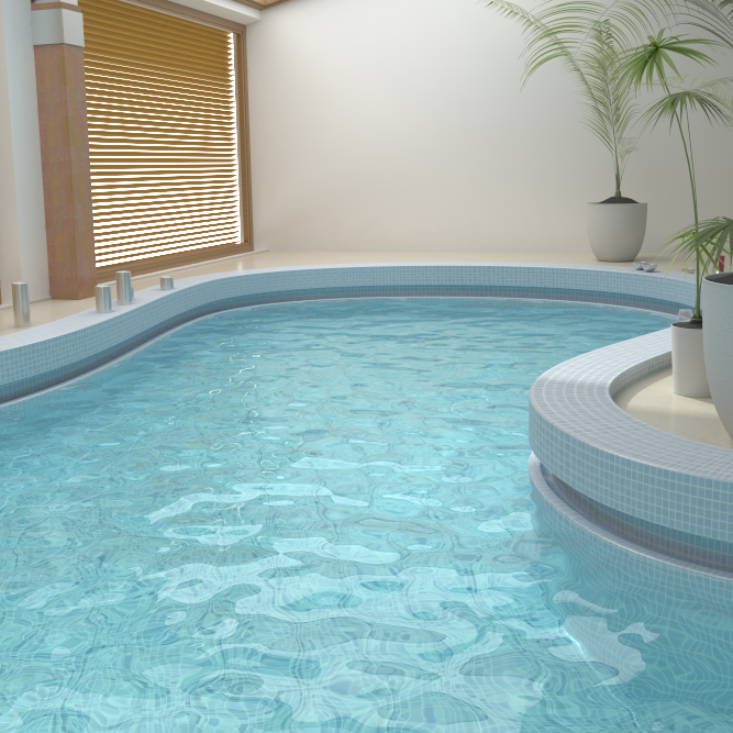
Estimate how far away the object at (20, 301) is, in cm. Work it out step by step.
Edges: (19, 281), (23, 327)
Actual span ≈ 33.2 cm
Span in the image = √((23 − 19)² + (327 − 281)²) = 46 px
Focal length ≈ 970 px
Depth = focal length × actual span ÷ span in the image = 970 × 33.2 ÷ 46 = 700.1 cm
